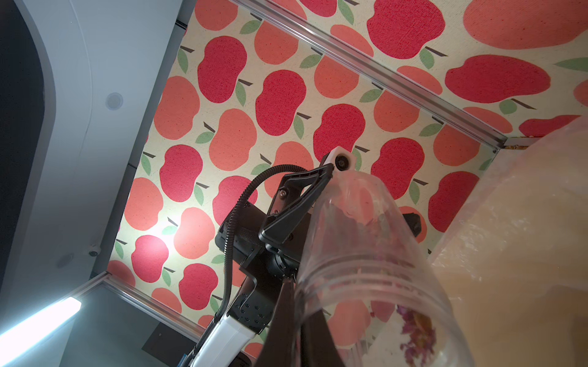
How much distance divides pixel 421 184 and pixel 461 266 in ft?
1.582

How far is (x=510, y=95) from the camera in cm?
41.6

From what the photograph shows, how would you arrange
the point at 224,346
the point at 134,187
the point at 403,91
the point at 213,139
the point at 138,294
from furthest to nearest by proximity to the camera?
1. the point at 138,294
2. the point at 134,187
3. the point at 213,139
4. the point at 403,91
5. the point at 224,346

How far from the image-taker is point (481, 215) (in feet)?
0.646

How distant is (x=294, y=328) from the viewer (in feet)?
0.236

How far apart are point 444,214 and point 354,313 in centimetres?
71.0

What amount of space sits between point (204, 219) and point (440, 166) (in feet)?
2.540

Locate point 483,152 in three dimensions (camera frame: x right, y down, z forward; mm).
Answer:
(546, -66, 596)

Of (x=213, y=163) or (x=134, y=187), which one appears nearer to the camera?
(x=213, y=163)

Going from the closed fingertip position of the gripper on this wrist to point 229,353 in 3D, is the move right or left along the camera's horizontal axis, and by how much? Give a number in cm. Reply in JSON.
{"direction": "left", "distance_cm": 8.6}

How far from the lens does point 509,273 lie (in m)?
0.187

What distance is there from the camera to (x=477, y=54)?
37.1cm

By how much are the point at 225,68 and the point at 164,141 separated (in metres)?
0.301

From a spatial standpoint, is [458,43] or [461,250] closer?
[461,250]

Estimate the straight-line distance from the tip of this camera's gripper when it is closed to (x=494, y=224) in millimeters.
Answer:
209

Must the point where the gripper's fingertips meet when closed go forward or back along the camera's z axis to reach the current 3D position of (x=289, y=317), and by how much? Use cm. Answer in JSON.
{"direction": "back", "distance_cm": 2.5}

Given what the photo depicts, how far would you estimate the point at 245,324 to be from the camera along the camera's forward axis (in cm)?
24.3

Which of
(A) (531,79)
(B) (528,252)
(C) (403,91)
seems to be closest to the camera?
(B) (528,252)

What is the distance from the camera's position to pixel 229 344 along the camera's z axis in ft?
0.849

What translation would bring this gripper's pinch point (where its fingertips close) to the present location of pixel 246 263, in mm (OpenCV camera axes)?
(-56, 41, 136)

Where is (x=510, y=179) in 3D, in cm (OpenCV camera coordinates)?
(19.2, 0.3, 18.4)

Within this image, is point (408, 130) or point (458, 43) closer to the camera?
point (458, 43)

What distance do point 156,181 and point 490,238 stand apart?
839 mm

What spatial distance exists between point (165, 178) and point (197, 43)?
0.415 metres

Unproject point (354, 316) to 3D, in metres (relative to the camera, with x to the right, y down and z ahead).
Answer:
(0.022, 0.049, 0.078)

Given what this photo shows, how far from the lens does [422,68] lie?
48.2cm

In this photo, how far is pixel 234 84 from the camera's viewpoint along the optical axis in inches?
24.81
